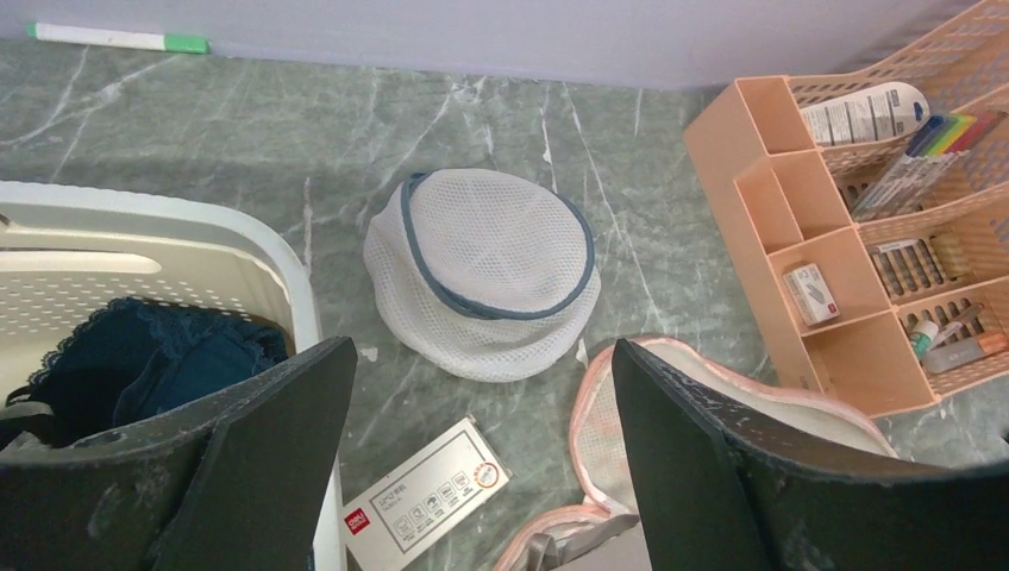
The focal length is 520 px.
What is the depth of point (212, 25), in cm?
41.7
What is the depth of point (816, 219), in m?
0.482
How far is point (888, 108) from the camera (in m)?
0.563
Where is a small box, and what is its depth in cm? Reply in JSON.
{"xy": [807, 286], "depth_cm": 48.4}
